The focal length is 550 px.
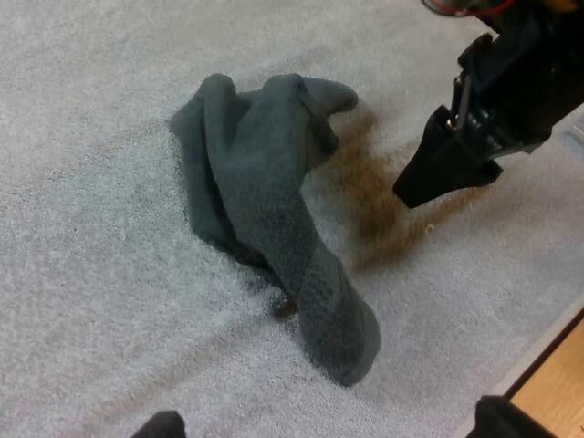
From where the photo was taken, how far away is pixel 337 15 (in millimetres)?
549

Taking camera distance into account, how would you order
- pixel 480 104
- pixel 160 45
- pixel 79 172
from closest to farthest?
pixel 480 104 → pixel 79 172 → pixel 160 45

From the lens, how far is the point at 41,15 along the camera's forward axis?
453 millimetres

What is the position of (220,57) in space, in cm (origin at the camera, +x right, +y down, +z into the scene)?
(-7.0, -14.6, 47.5)

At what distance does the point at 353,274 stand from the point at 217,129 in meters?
0.134

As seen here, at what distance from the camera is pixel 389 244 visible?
407 millimetres

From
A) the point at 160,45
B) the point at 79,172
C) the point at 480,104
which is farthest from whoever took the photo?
the point at 160,45

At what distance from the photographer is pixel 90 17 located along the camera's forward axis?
46.5 centimetres

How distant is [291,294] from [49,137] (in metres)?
0.207

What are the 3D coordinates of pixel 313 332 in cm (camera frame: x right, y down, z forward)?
(0.6, 6.2, 32.9)

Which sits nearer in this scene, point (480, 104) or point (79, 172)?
point (480, 104)

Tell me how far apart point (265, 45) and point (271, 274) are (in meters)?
0.232

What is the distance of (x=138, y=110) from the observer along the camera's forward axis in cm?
42.3

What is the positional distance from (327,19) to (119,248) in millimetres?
317

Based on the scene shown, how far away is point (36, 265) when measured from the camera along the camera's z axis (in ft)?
1.102

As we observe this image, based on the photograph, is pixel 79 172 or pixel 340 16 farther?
pixel 340 16

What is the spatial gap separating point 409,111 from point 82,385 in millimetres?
344

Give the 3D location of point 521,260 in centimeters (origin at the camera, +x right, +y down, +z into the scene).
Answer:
(16.7, 2.5, 42.8)

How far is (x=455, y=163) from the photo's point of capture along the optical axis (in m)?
0.324

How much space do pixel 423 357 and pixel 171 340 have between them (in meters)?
0.160

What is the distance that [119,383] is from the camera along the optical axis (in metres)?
0.308

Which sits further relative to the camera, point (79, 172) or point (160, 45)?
point (160, 45)

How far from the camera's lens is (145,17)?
1.572 feet
